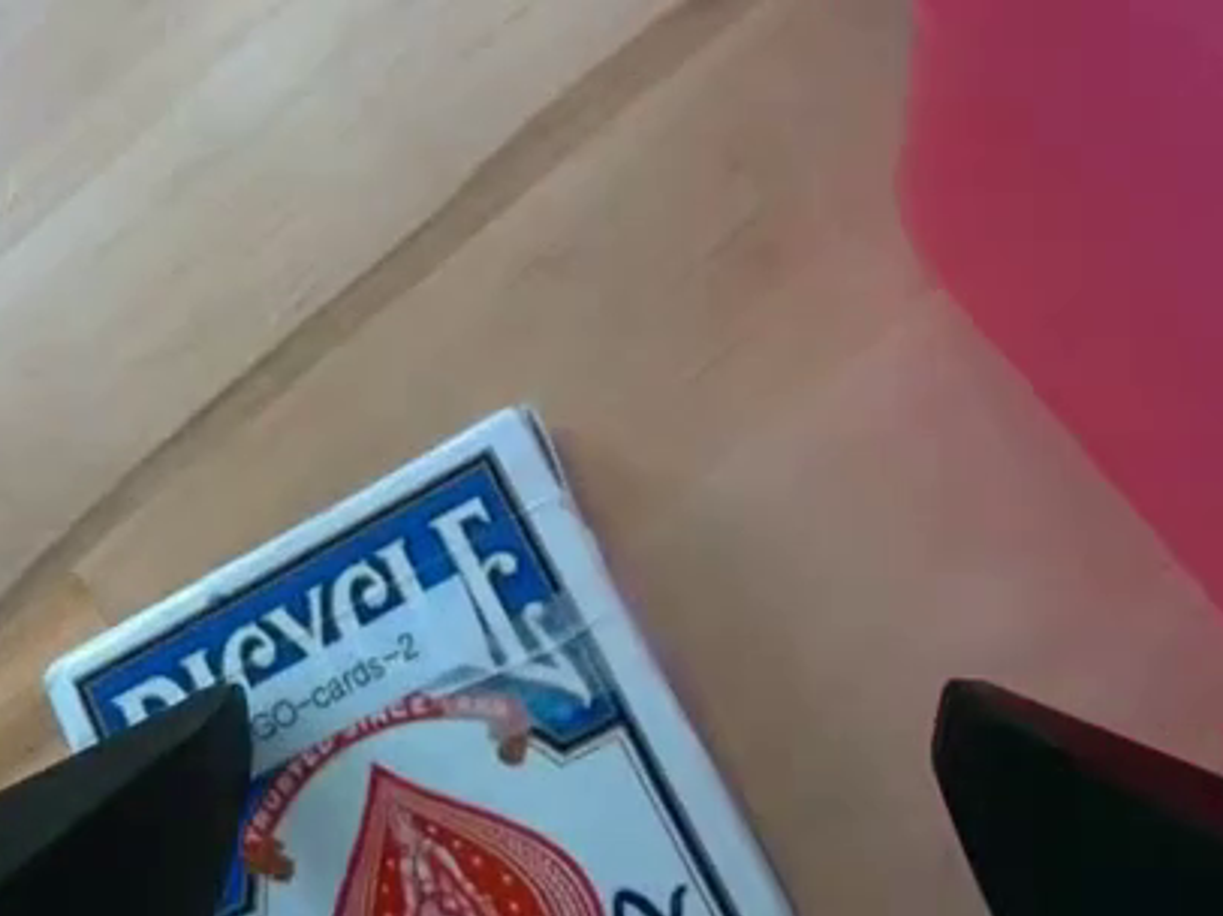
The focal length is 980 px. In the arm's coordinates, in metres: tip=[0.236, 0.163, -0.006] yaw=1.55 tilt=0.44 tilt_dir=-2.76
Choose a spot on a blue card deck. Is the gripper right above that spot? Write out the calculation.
Blue card deck: pixel (441, 815)
Where the gripper would land: (601, 722)
Error right in the picture ≈ -0.018 m
Error up in the picture ≈ -0.009 m
Picture right, in the arm's axes = (cos(yaw), sin(yaw)) = (cos(1.55), sin(1.55)) = (0.021, 1.000)
Picture up, in the arm's axes = (-sin(yaw), cos(yaw)) = (-1.000, 0.021)
Move = error right × picture right + error up × picture up = -0.018 × (0.021, 1.000) + (-0.009) × (-1.000, 0.021) = (0.009, -0.018) m
Goal = tip + move = (0.236, 0.163) + (0.009, -0.018) = (0.245, 0.145) m
Distance to move = √(0.009² + (-0.018)²) = 0.02012 m
Lined up (within 0.02 m)? 0.02012 ≥ 0.02, so no
